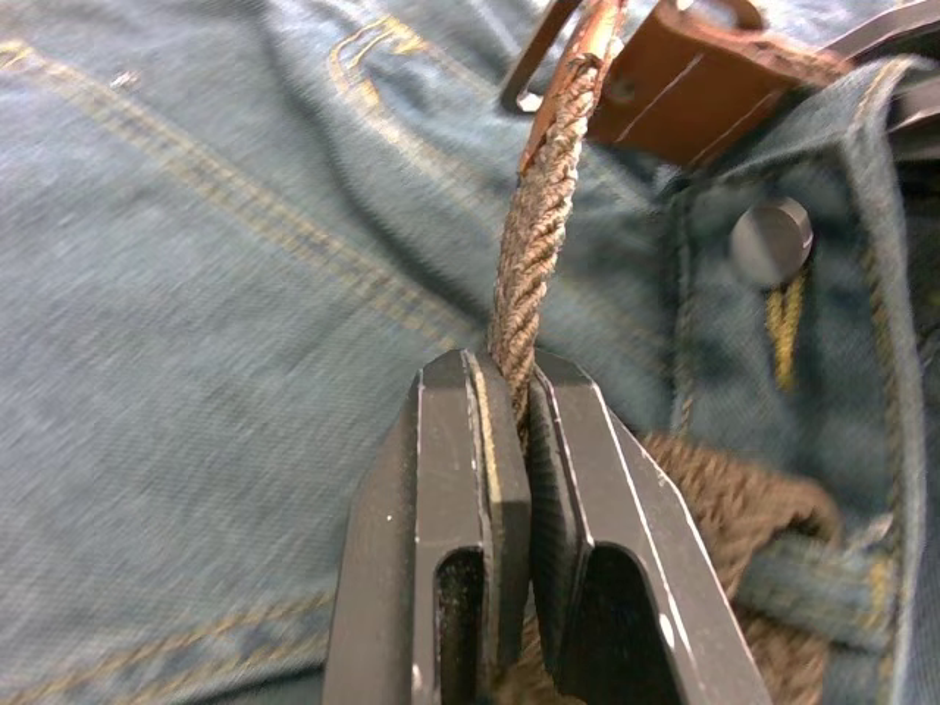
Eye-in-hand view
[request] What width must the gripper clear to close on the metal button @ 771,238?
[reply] 1.7 centimeters
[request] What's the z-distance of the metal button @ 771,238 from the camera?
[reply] 11.7 centimeters
